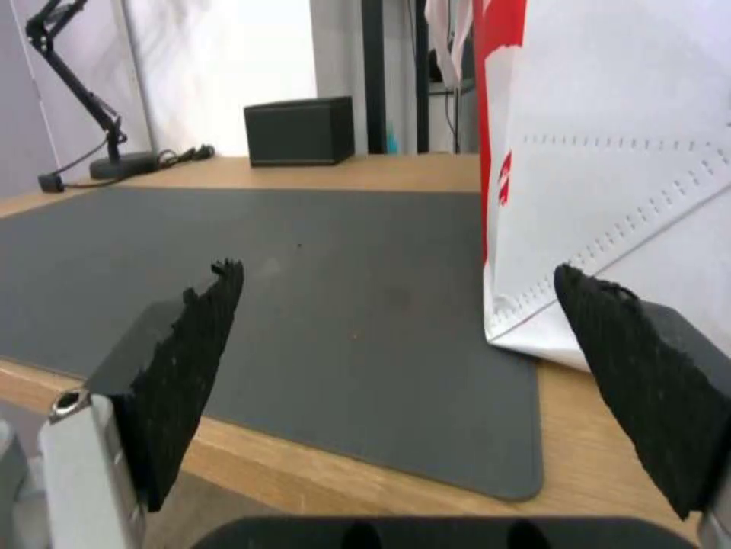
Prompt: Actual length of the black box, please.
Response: close to 0.231 m

